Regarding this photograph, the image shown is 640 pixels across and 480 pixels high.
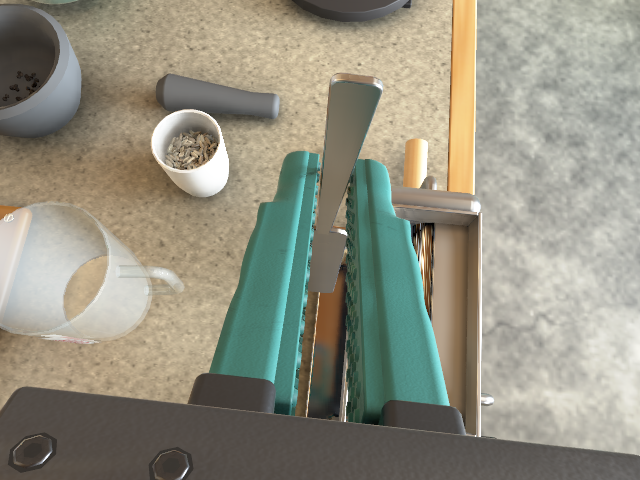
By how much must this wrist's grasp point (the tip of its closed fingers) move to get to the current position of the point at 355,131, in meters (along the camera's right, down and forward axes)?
(0.004, -0.007, -0.042)

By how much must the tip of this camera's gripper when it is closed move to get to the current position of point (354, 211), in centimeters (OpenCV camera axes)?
(0.5, 1.3, -2.9)

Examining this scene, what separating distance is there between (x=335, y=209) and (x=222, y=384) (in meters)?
0.11

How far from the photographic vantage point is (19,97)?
1.732 ft

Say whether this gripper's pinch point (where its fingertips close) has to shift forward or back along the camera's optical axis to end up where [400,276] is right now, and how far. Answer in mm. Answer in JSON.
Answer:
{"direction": "back", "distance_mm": 59}

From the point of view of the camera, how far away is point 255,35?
586mm

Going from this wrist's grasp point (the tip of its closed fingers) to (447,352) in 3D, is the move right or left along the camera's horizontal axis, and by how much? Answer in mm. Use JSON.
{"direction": "right", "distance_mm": 87}

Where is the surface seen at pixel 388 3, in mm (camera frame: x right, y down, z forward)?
(79, -271, 572)

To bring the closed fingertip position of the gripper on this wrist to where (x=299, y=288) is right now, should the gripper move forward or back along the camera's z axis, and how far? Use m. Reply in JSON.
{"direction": "back", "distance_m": 0.065}

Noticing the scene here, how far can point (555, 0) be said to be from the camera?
172.9 centimetres

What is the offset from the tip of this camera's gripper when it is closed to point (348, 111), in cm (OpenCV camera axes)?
(0.2, -1.0, -5.0)

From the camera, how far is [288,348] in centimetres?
8.7

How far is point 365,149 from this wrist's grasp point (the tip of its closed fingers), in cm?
38.8

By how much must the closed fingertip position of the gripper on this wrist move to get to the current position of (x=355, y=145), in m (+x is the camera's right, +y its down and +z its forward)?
(0.005, -0.004, -0.035)

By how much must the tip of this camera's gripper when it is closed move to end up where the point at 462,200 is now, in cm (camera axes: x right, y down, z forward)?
(10.3, -0.9, 21.1)

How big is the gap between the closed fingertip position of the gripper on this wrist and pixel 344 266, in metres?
0.33

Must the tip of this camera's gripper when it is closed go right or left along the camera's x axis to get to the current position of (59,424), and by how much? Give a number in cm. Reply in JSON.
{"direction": "left", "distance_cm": 3.5}

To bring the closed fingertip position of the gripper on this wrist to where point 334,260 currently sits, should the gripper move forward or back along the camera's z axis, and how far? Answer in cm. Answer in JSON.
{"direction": "forward", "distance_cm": 7.4}

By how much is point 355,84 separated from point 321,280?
185 millimetres
